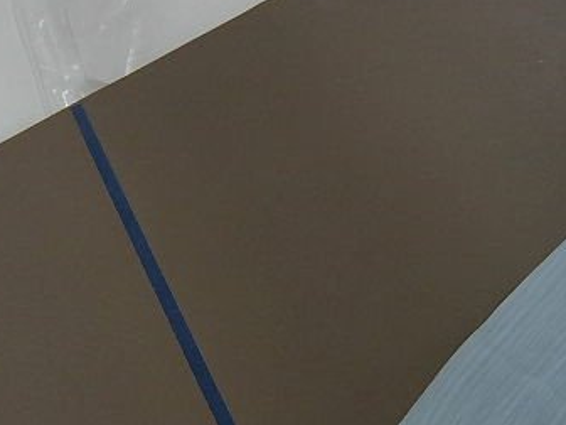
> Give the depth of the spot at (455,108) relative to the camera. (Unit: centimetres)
56.5 cm
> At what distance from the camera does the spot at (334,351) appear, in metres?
0.498 m
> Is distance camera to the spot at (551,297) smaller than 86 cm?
Yes
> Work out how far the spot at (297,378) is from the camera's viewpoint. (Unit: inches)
19.5 in
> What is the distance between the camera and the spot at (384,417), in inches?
18.6 in
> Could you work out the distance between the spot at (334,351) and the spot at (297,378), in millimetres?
29 mm
